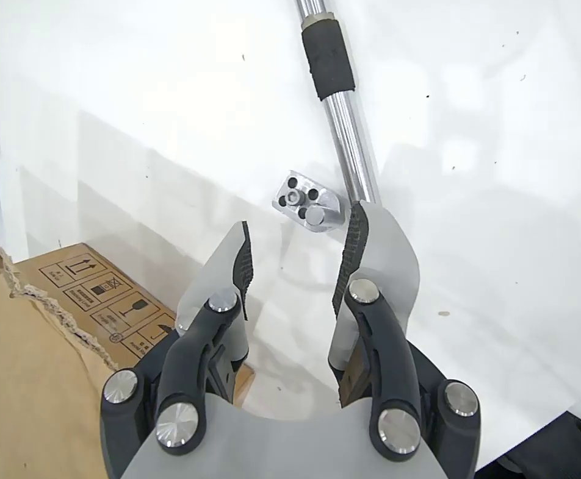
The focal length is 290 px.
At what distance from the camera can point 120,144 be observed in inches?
9.52

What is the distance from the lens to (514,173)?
0.125 meters

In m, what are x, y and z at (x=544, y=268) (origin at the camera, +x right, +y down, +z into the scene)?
(0.121, 0.015, 0.131)

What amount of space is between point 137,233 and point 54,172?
133mm

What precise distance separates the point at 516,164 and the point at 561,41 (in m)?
0.052

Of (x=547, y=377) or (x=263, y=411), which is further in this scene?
(x=263, y=411)

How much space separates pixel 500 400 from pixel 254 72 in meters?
0.242

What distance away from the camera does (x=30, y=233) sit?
379 mm

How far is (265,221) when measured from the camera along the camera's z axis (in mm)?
199

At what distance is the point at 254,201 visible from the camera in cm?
19.7

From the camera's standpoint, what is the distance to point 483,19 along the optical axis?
0.364 ft

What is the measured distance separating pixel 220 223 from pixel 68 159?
0.632ft

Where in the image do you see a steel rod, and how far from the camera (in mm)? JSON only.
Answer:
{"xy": [351, 138], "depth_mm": 143}

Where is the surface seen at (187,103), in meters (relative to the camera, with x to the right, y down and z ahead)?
(-0.072, -0.093, 0.197)

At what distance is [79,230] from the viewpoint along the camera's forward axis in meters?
0.316

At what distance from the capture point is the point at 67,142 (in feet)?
0.910

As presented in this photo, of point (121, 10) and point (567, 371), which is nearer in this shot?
point (567, 371)

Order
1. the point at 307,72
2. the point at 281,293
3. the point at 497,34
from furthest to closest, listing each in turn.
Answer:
the point at 281,293, the point at 307,72, the point at 497,34
